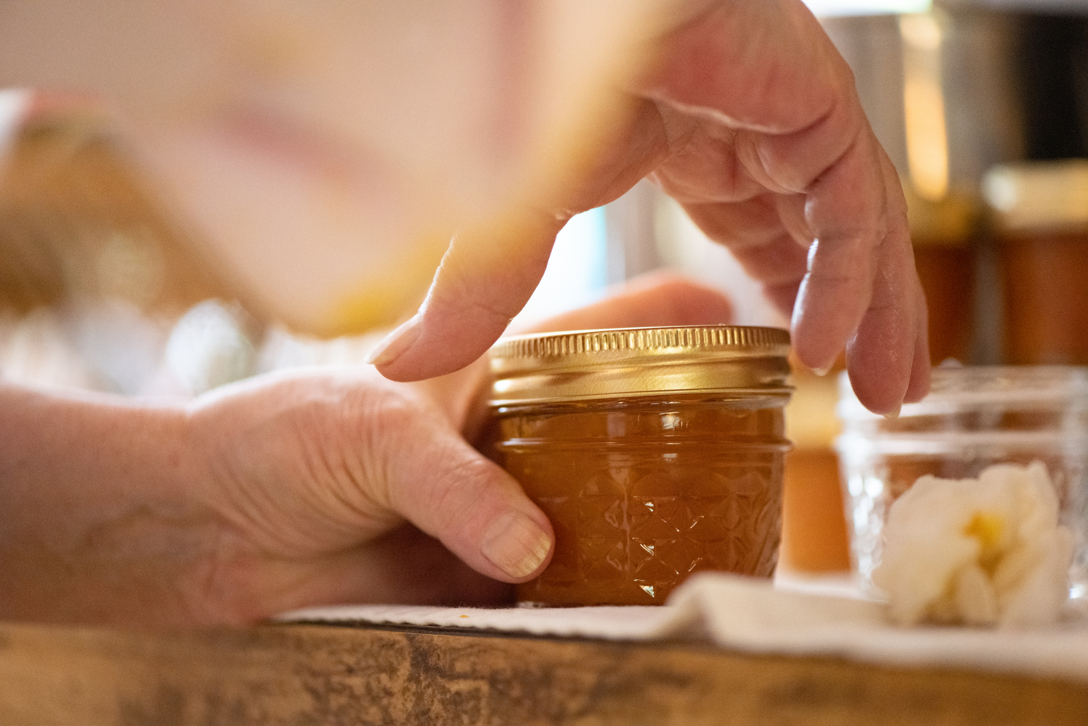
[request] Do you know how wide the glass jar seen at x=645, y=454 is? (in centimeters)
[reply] Around 7.0 centimeters, I'd say.
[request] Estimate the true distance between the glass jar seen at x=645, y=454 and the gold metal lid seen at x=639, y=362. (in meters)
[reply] My estimate is 0.022 meters.
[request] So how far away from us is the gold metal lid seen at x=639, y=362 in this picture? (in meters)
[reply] Maybe 0.354 meters.
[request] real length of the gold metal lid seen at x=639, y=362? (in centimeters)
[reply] I'd say 7.1 centimeters.
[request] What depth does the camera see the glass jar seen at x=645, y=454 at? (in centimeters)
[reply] About 35.1 centimeters.
